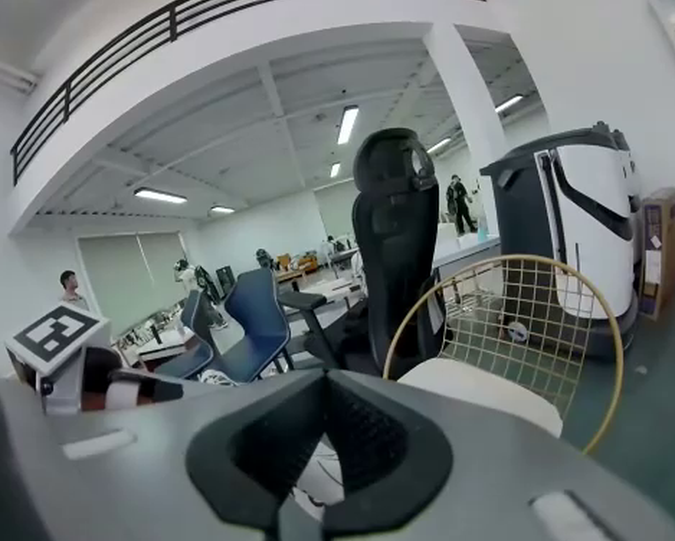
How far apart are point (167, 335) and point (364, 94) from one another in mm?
3589

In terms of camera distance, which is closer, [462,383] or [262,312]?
[462,383]

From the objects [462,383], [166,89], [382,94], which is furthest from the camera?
[382,94]

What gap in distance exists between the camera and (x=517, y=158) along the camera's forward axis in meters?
0.783

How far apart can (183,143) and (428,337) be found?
321.2 centimetres

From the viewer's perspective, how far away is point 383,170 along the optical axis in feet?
1.796

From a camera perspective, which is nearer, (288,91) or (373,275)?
(373,275)

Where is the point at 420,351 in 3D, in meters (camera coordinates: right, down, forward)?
(0.286, 0.278, 0.698)

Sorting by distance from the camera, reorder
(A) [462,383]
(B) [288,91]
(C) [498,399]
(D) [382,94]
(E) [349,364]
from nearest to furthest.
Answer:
(C) [498,399], (A) [462,383], (E) [349,364], (B) [288,91], (D) [382,94]

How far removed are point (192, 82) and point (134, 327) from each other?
14.039 feet

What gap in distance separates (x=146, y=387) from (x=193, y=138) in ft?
10.350

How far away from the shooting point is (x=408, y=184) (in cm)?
54.9

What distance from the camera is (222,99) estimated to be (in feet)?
5.538

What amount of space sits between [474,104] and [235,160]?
11.142 feet

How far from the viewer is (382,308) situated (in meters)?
0.619

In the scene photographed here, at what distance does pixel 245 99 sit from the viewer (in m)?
1.843

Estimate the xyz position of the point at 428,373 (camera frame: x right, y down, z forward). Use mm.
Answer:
(253, 285, 551)

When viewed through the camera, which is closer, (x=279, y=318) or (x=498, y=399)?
(x=498, y=399)

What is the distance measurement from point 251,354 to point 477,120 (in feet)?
7.197

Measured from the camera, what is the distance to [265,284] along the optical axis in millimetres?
1144

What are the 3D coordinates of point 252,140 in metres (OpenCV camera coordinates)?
(-1.221, -1.900, 2.731)

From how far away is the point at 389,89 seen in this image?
8.072 feet

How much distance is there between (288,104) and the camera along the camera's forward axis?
2.242 meters
